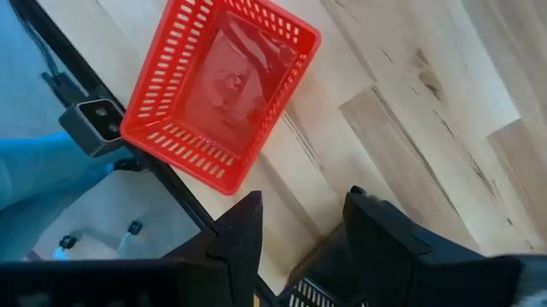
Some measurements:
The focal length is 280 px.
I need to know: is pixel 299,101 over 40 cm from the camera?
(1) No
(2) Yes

(1)

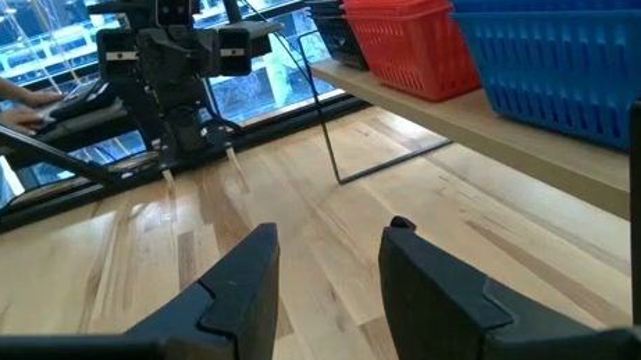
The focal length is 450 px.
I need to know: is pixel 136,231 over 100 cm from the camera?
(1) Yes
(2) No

(2)

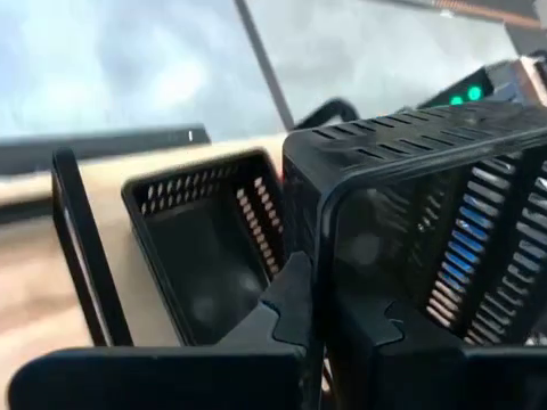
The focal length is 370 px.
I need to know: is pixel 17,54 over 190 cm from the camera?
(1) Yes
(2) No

(2)

